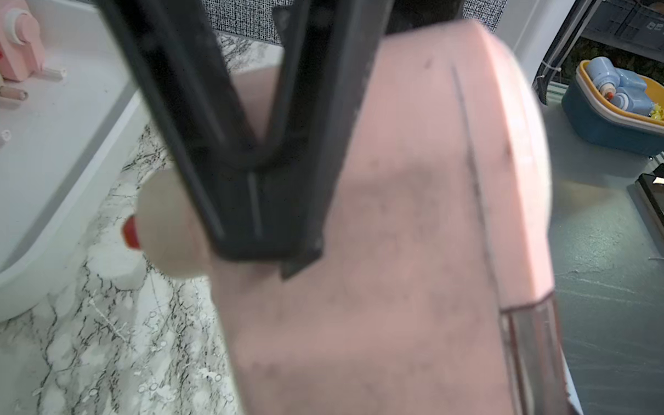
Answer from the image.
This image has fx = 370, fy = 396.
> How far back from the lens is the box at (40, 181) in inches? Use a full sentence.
The camera is separated from the box at (40, 181) by 16.8 inches.
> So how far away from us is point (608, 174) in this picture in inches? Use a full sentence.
From the lens, point (608, 174) is about 23.3 inches away.
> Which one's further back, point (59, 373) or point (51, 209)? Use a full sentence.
Between point (59, 373) and point (51, 209), the one lying at greater depth is point (51, 209).
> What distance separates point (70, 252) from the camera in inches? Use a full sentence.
The camera is separated from point (70, 252) by 15.2 inches.
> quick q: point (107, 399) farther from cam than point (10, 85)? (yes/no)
no
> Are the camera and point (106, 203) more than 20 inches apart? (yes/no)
no
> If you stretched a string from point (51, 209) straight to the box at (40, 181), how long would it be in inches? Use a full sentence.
The estimated distance from the box at (40, 181) to point (51, 209) is 1.4 inches.
